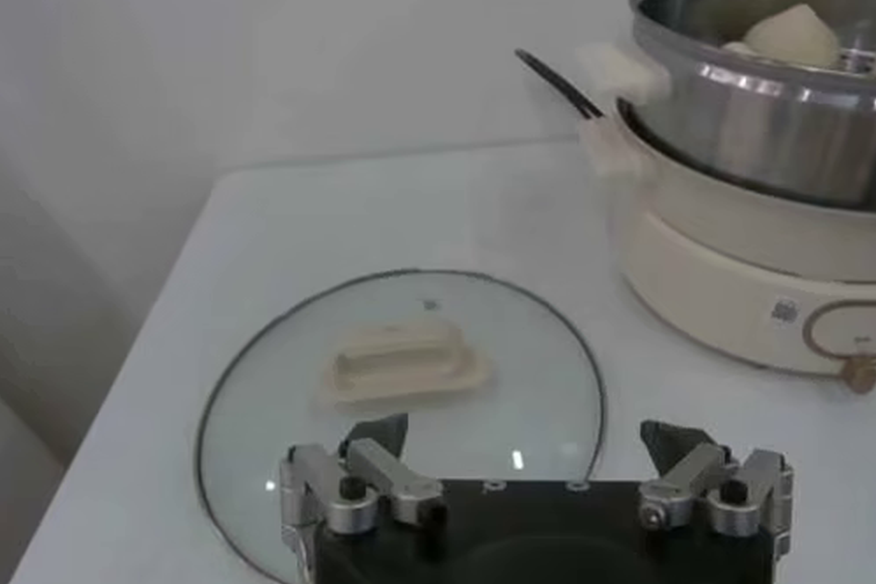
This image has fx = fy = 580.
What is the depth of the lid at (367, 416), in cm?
39.3
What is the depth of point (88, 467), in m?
0.37
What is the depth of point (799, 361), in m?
0.40
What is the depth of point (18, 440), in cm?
64.9
